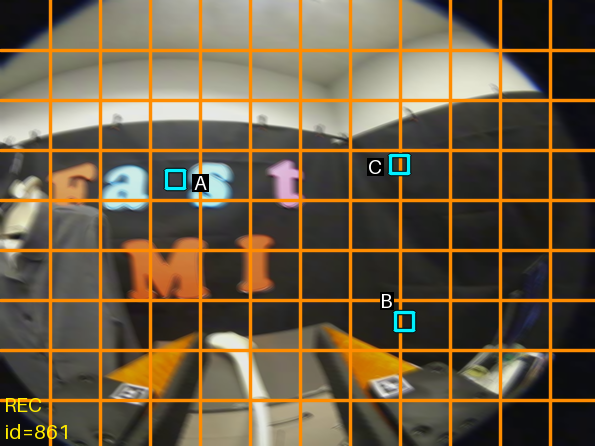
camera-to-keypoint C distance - 1.19 meters
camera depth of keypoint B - 1.06 meters
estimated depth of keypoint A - 1.01 meters
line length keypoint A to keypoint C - 1.21 meters
